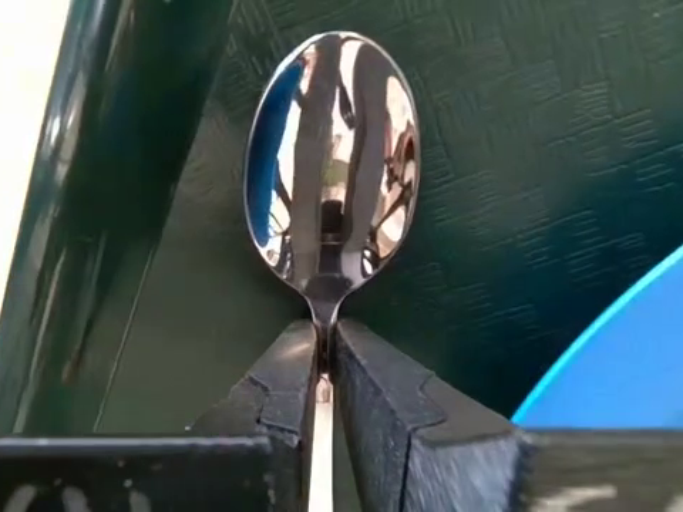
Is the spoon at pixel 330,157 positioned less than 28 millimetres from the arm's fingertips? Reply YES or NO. NO.
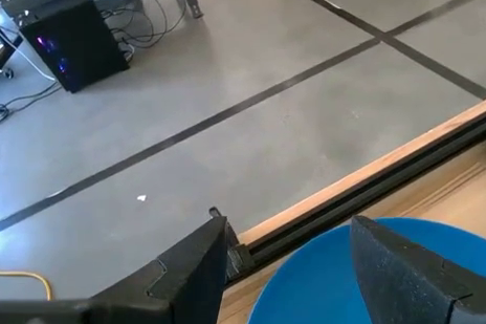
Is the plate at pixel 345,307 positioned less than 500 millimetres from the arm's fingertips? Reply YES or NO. YES.
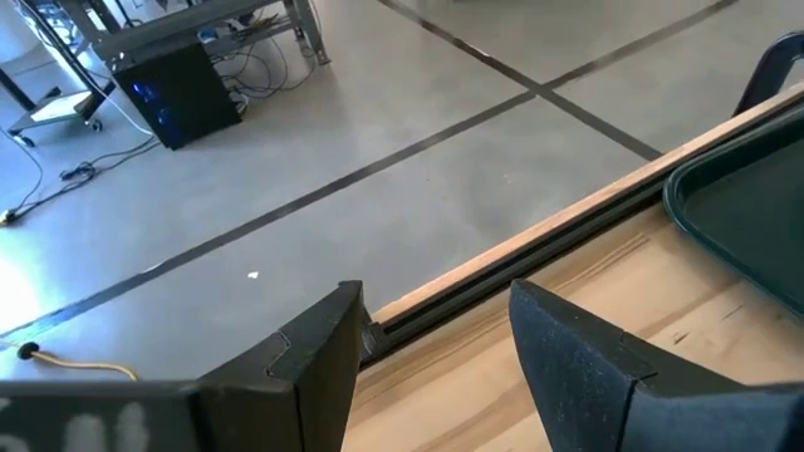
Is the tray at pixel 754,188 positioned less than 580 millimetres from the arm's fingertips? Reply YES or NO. YES.
